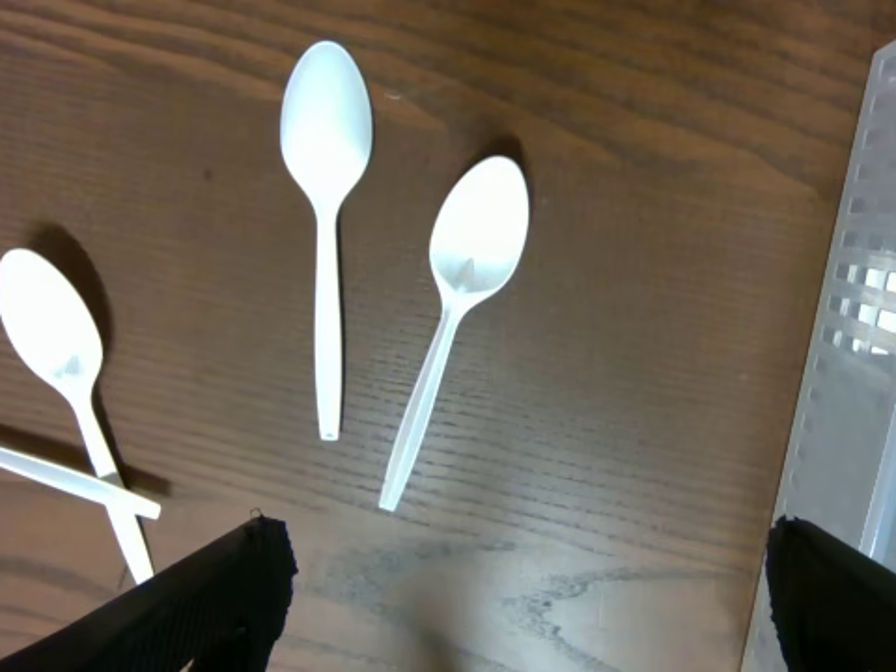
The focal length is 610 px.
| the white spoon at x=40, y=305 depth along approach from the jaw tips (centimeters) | 16.0 |
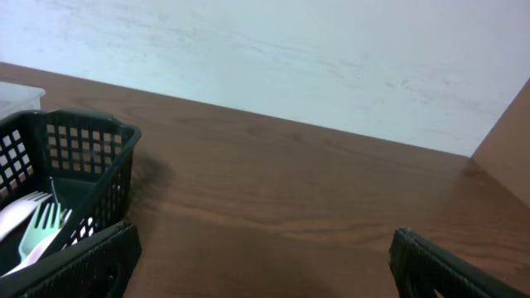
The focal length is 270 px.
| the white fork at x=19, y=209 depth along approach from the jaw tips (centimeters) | 14.2 |
